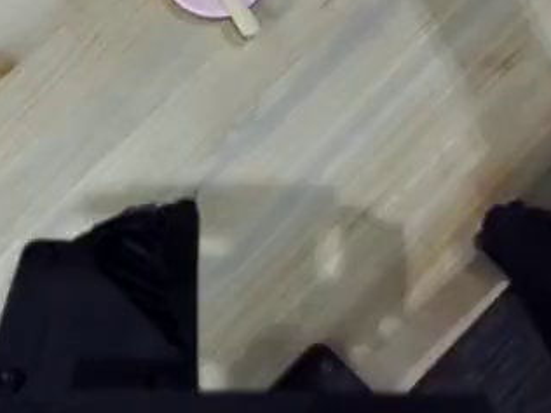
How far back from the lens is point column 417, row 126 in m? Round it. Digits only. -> 0.47
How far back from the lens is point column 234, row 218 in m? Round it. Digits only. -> 0.45
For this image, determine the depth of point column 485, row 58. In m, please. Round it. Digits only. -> 0.49
